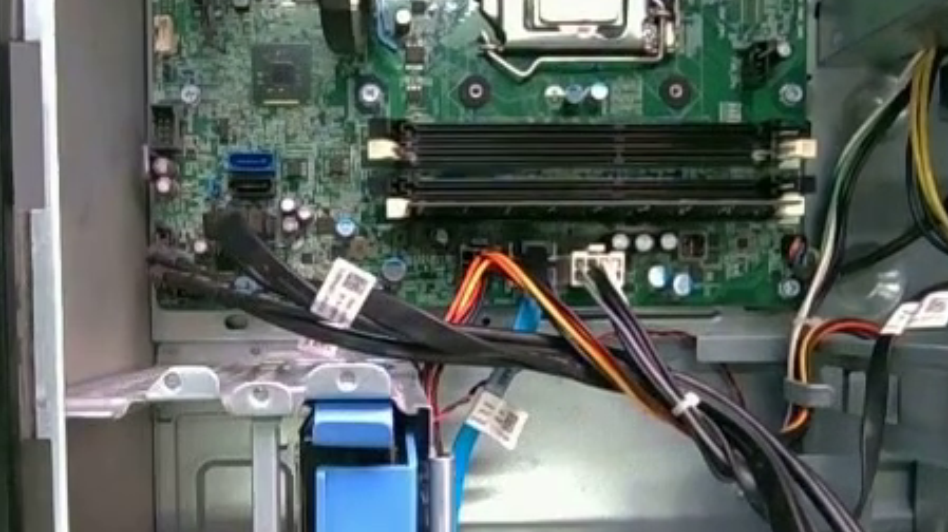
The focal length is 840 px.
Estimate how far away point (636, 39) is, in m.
0.304
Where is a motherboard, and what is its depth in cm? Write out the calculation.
Pixel: (433, 49)
Endpoints: (153, 71), (805, 71)
Span in the image = 805 - 153 = 652 px
Physical span ≈ 24.3 cm
Distance = focal length · physical span / span in the image = 840 · 24.3 / 652 = 31.3 cm
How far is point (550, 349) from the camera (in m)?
0.265
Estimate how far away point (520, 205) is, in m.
0.287
